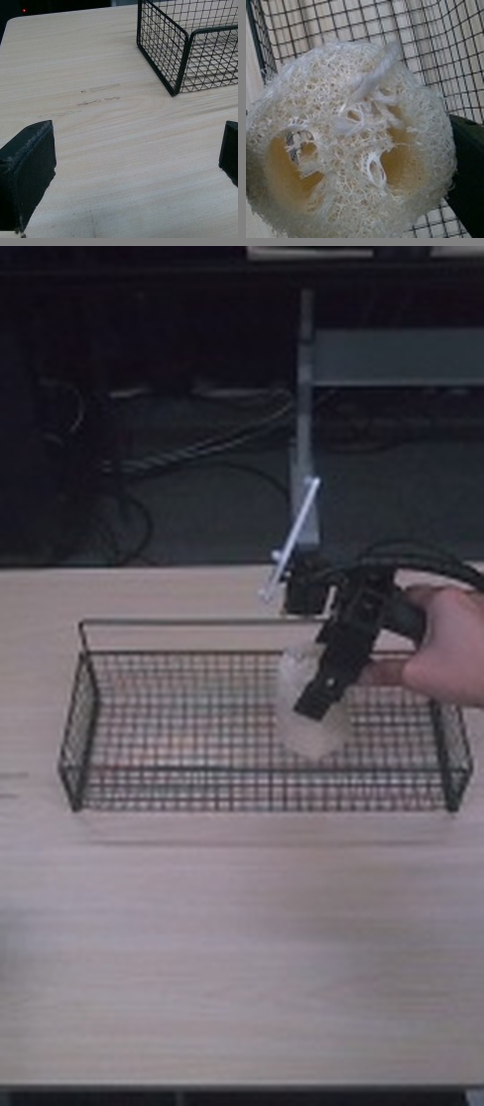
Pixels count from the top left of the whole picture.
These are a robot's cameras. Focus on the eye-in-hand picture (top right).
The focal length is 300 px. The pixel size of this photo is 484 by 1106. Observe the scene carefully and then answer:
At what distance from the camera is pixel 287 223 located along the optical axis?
0.244ft

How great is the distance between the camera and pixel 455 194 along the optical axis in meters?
0.09

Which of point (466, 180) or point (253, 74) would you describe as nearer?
point (466, 180)

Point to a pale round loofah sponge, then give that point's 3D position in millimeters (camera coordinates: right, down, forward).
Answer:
[348, 146], at (-4, 6, 71)

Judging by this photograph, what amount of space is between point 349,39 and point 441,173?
0.20 m

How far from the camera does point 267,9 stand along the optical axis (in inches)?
9.74

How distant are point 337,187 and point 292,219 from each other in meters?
0.01

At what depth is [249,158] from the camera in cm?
7.2

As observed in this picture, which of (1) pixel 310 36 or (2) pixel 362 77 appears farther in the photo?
(1) pixel 310 36

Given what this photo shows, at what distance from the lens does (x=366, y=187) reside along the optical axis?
0.07 meters

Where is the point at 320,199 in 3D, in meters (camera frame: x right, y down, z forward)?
(-0.011, 0.020, 0.075)

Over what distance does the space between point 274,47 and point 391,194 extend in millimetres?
208

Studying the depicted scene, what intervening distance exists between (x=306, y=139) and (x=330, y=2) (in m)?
0.21

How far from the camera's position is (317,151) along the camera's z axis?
0.233 feet

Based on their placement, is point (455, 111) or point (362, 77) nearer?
point (362, 77)

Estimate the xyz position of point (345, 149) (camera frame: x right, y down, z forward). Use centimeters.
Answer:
(-0.5, 0.7, 7.1)

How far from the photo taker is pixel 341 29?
258 millimetres

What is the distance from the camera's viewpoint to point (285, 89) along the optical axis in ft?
0.22
